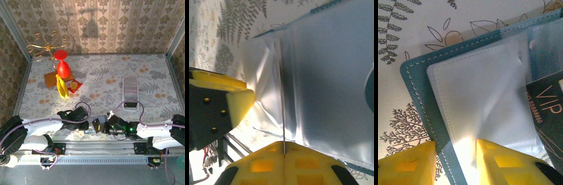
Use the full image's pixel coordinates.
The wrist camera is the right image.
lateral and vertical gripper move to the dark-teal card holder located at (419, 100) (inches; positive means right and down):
(-0.8, -1.3)
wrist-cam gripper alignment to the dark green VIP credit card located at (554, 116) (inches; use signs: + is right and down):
(2.3, -0.8)
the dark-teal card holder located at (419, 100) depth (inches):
3.1
